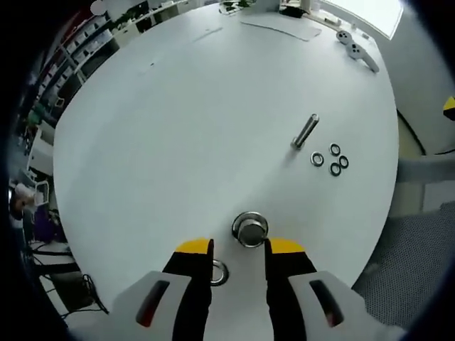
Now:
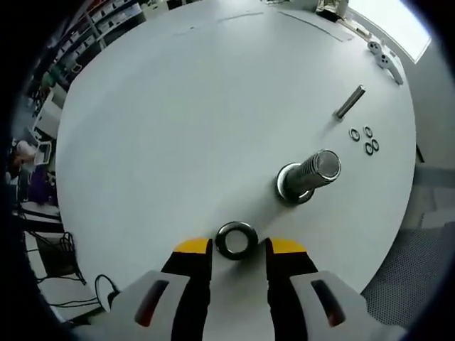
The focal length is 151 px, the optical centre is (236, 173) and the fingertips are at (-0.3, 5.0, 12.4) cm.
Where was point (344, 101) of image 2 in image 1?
[301, 130]
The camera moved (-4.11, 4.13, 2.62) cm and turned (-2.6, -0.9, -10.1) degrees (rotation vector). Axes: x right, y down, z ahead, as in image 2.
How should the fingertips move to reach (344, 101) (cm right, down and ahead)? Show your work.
Match in image 1: (301, 130)
Lens distortion: too large to triangulate
Depth ≈ 15.9 cm
Right of the camera ≈ 15.6 cm
Down from the camera ≈ -10.3 cm
Offset = (right, down, depth) - fingertips = (15.6, -10.3, 15.9) - (-0.3, 5.0, 12.4) = (15.9, -15.3, 3.5) cm
Between the fingers? no
